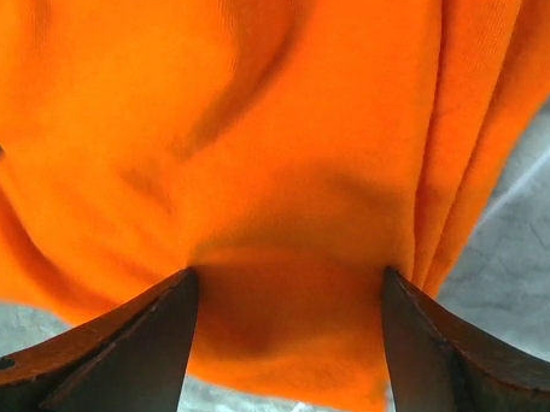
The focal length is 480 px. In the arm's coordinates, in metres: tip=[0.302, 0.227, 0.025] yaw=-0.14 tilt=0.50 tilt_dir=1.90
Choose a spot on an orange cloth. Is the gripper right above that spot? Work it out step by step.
Orange cloth: pixel (290, 117)
Where the gripper would land: (286, 282)
Error right in the picture ≈ 0.003 m
Error up in the picture ≈ 0.053 m
Picture right, in the arm's axes = (cos(yaw), sin(yaw)) = (cos(-0.14), sin(-0.14)) = (0.990, -0.140)
Picture up, in the arm's axes = (-sin(yaw), cos(yaw)) = (0.140, 0.990)
Move = error right * picture right + error up * picture up = 0.003 * (0.990, -0.140) + 0.053 * (0.140, 0.990) = (0.010, 0.052) m
New position = tip + move = (0.302, 0.227) + (0.010, 0.052) = (0.312, 0.279) m
Distance to move = sqrt(0.010^2 + 0.052^2) = 0.053 m
Lined up (within 0.02 m)? 0.053 >= 0.02, so no
